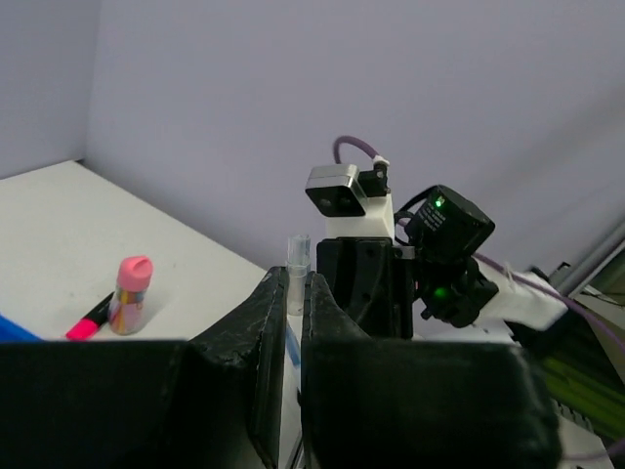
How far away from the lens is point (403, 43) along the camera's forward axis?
0.603m

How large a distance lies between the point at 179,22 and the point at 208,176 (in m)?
0.289

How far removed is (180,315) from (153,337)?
6.3cm

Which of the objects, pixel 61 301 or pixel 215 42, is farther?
pixel 215 42

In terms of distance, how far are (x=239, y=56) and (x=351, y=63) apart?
206 millimetres

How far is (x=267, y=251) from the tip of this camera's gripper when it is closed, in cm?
70.8

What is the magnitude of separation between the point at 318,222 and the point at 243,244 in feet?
0.626

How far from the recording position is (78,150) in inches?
34.08

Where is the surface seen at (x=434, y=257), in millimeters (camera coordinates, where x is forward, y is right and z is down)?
(345, 109, 18)

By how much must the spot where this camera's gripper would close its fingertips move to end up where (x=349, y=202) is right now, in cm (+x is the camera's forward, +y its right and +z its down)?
(13.4, 3.3, -4.3)

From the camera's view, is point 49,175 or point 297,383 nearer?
point 297,383

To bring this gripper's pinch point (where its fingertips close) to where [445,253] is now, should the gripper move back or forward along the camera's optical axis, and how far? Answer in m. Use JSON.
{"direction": "forward", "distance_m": 0.188}

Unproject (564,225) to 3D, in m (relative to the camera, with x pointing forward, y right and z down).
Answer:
(0.647, 0.430, -0.022)

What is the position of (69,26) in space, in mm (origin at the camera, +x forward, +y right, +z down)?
(689, -441, -383)

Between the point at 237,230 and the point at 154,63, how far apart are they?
370mm

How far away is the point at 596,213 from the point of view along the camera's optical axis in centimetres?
62.5

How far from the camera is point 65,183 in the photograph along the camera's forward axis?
0.783 metres

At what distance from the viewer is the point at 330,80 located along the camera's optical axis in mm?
660

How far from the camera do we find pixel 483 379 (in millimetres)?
32

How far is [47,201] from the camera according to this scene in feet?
2.358

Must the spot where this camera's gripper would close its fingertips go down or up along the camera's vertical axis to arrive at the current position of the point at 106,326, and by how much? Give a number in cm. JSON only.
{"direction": "down", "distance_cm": 11.4}

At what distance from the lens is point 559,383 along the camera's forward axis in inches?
93.07

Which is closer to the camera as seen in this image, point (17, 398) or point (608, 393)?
point (17, 398)

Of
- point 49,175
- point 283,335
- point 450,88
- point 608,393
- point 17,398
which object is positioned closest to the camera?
point 17,398

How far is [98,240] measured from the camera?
692 millimetres

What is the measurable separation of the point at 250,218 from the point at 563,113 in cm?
59.2

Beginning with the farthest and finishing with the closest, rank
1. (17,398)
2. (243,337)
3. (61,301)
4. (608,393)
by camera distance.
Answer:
1. (608,393)
2. (61,301)
3. (243,337)
4. (17,398)
